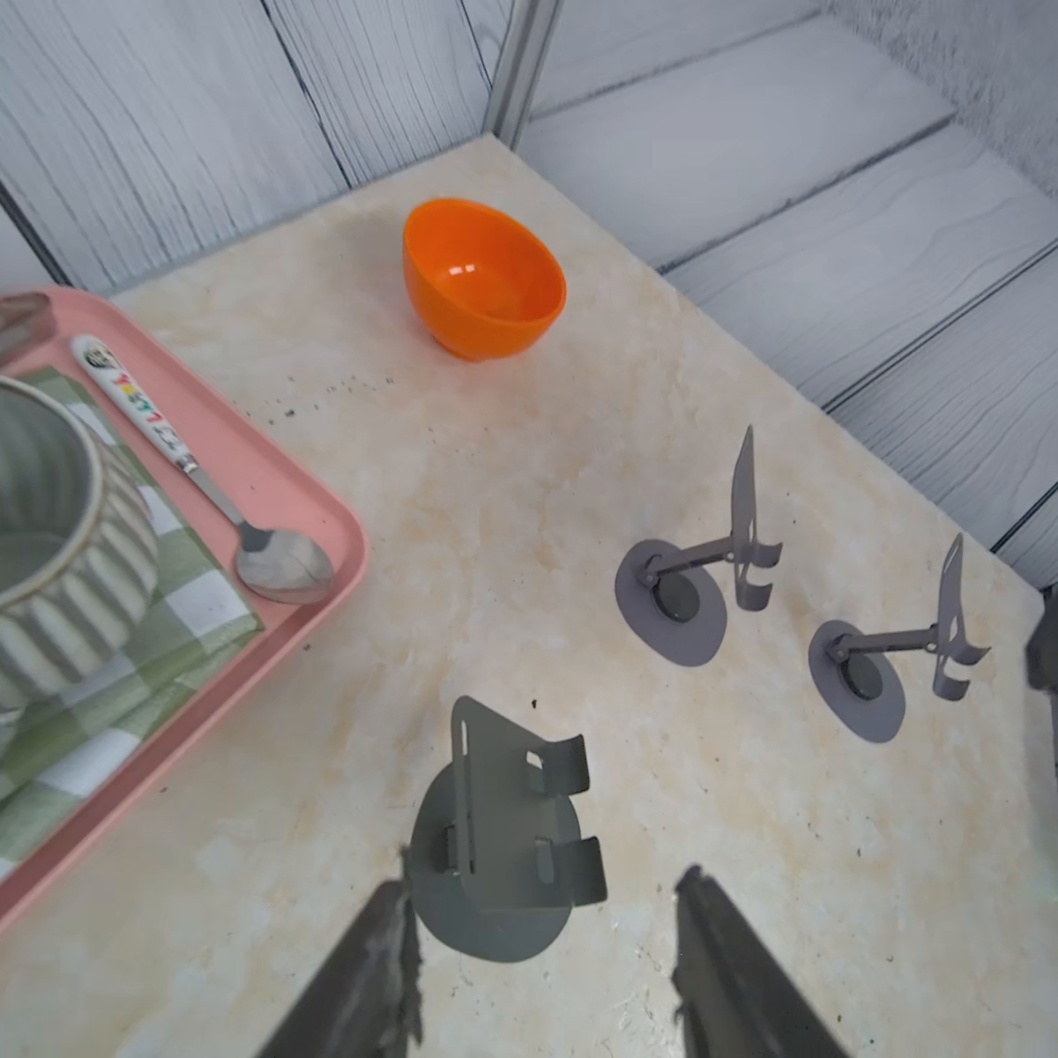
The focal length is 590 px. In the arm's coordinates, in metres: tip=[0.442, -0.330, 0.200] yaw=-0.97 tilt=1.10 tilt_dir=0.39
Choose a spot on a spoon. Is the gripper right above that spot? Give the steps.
Spoon: pixel (285, 570)
Spot straight below the gripper: (359, 952)
Offset right in the picture ≈ -0.059 m
Offset up in the picture ≈ 0.140 m
Picture right, in the arm's axes = (cos(yaw), sin(yaw)) = (cos(-0.97), sin(-0.97)) = (0.565, -0.825)
Picture up, in the arm's axes = (-sin(yaw), cos(yaw)) = (0.825, 0.565)
Move = offset right * picture right + offset up * picture up = -0.059 * (0.565, -0.825) + 0.140 * (0.825, 0.565) = (0.082, 0.128) m
Goal = tip + move = (0.442, -0.330) + (0.082, 0.128) = (0.524, -0.202) m
Length of the move = sqrt(0.082^2 + 0.128^2) = 0.152 m
Lined up (within 0.02 m)? 0.152 >= 0.02, so no
